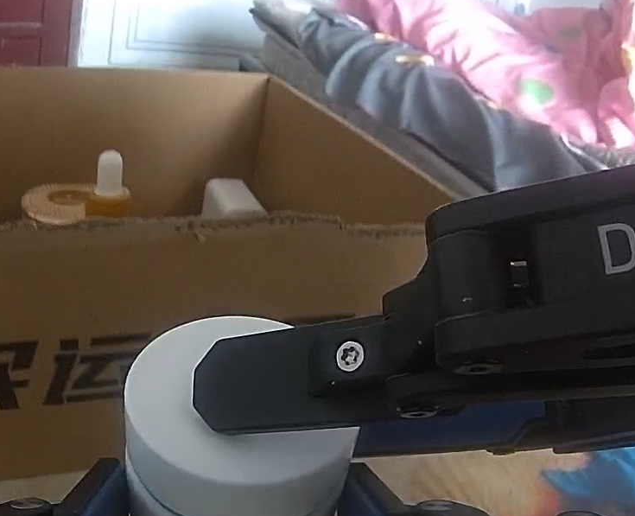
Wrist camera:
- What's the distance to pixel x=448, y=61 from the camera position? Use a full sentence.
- Along the camera's viewing axis, pixel x=448, y=61 is 930mm out.
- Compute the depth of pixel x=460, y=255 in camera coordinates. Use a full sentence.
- The distance between the lens and pixel x=460, y=255 is 72mm.
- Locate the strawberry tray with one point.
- There isn't a strawberry tray in this view.
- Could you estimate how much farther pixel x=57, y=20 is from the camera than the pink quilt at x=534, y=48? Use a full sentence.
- Along the optical axis, pixel x=57, y=20 is offset behind the pink quilt at x=534, y=48 by 871mm.
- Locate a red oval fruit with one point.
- I'd need a view that shows the red oval fruit, and this one doesn't.
